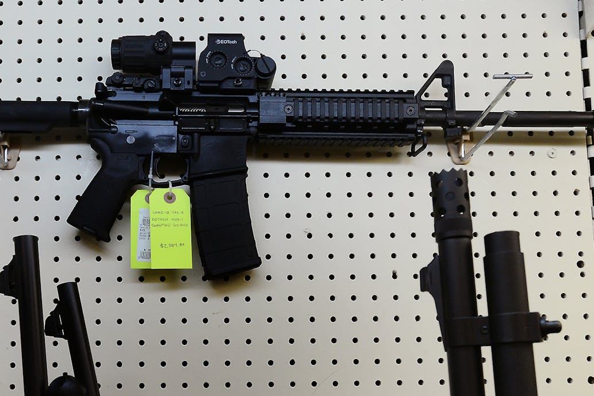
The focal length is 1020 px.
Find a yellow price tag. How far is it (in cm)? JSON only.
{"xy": [171, 229], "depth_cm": 110.2}
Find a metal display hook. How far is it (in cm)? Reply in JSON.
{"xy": [466, 137], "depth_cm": 114.8}
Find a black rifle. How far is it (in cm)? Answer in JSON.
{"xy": [178, 129], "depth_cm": 111.8}
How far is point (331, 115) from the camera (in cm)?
110.3
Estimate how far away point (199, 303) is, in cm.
112.2
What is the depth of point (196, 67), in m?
1.141
